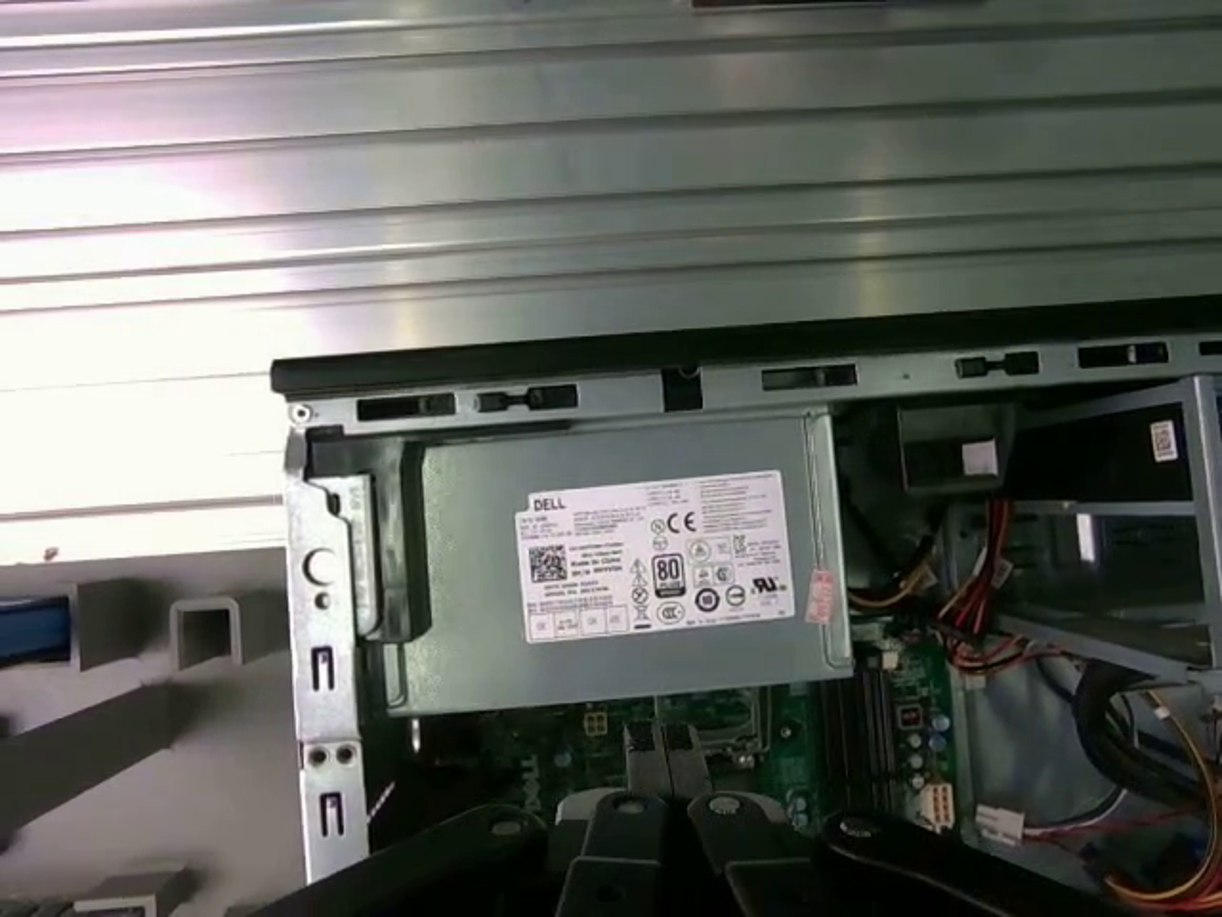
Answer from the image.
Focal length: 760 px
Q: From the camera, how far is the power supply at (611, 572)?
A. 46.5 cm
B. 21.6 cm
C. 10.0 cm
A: B.
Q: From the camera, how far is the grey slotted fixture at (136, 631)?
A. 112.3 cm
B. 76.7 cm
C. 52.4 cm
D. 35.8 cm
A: D.
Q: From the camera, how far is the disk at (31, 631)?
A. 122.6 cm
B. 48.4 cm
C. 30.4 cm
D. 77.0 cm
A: C.
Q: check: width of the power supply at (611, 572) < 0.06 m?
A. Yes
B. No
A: B.
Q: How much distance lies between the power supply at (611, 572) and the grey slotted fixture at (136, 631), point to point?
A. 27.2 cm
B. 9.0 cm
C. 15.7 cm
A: A.
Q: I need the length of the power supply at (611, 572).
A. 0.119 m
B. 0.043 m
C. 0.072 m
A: A.
